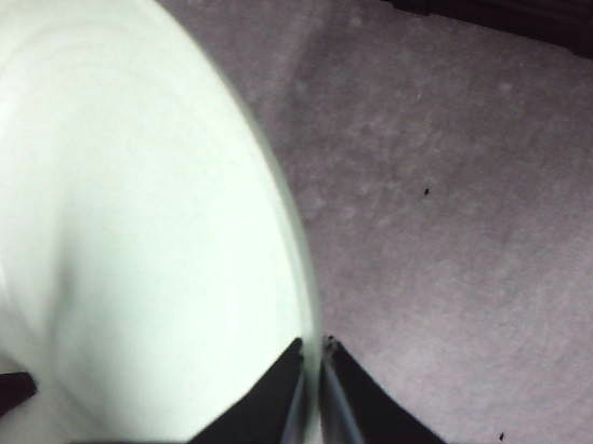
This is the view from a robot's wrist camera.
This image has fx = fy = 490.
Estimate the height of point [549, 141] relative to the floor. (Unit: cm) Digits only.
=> 0.0
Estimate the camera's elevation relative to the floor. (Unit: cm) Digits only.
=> 32.9
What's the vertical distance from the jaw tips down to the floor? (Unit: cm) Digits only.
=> 20.8
